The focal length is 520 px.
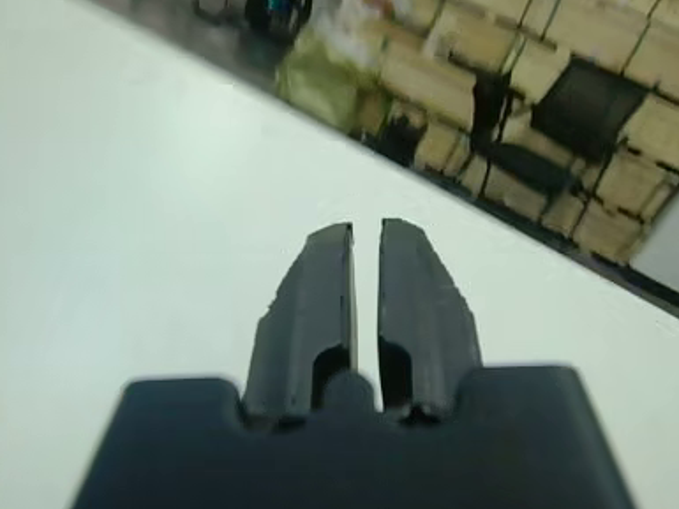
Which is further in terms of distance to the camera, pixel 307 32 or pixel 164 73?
pixel 307 32

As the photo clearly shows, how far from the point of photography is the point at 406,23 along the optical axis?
2.788m

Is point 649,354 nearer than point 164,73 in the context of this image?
Yes

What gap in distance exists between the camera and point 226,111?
0.606 meters

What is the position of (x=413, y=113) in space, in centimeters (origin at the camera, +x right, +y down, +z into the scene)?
(37.9, -72.1, 265.6)

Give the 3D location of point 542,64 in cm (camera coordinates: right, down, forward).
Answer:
(98.9, -92.9, 250.7)

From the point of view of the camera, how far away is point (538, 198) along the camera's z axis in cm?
243.1

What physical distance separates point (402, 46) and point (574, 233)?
1254 mm

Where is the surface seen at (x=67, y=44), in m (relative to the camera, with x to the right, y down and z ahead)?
(-0.309, -0.239, 0.610)

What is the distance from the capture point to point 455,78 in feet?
8.274

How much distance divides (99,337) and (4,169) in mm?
175

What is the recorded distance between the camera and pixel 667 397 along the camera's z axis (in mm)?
419

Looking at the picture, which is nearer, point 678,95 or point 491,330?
point 491,330

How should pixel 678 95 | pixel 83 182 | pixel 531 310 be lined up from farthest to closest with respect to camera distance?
pixel 678 95
pixel 531 310
pixel 83 182

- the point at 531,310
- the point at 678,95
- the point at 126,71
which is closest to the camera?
the point at 531,310

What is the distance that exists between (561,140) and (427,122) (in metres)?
0.671

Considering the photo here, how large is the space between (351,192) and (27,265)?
30.7cm

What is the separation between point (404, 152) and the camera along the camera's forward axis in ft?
8.369

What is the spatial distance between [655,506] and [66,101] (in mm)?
563

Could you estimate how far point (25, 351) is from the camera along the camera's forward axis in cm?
25.5

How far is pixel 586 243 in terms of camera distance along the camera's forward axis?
99.86 inches

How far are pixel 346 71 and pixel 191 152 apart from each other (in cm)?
208.2

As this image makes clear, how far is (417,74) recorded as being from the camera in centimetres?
259.8
